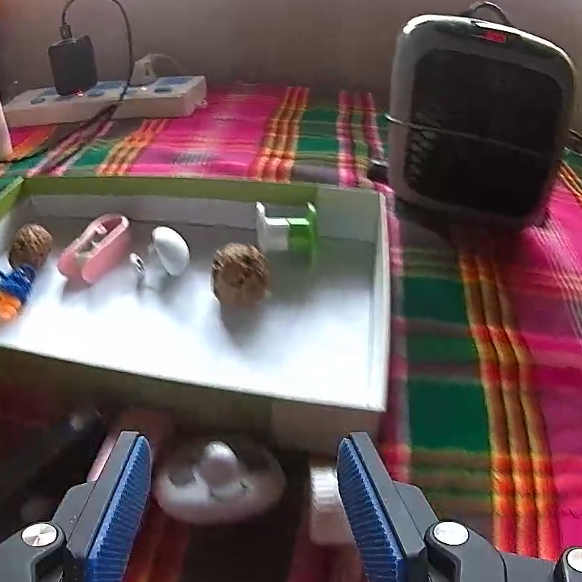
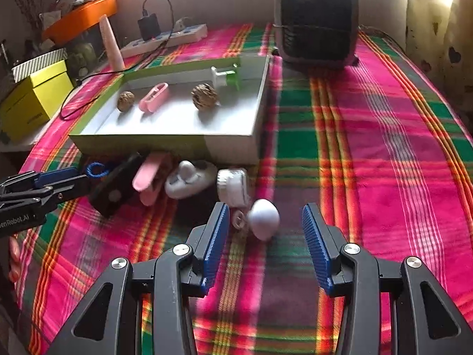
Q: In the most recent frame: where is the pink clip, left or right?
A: left
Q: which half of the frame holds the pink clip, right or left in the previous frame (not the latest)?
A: left
